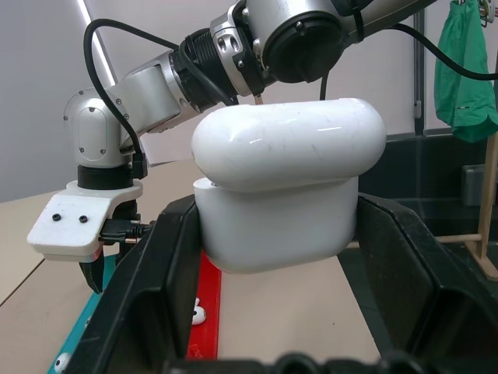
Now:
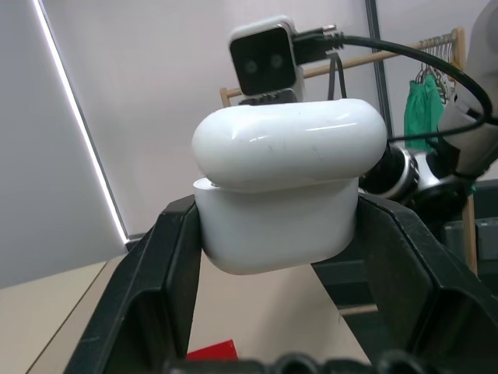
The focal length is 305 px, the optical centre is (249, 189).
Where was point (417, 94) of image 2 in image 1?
[456, 17]
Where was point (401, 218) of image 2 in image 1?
on the gripper
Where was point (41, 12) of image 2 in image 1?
out of view
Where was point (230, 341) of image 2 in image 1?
hidden
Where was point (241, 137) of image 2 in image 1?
moved
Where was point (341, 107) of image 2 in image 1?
on the gripper
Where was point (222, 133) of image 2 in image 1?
moved
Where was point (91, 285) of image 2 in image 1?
hidden
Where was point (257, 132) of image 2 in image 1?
moved
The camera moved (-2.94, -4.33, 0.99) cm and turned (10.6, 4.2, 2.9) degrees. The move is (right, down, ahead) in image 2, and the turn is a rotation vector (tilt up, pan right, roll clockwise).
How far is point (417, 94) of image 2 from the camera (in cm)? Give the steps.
Match in image 1: (456, 17)
Lens distortion: too large to triangulate
Estimated depth ≈ 81.9 cm
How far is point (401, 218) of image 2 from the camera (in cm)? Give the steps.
Match in image 1: it moves with the camera, so can't triangulate
Estimated depth ≈ 7.3 cm
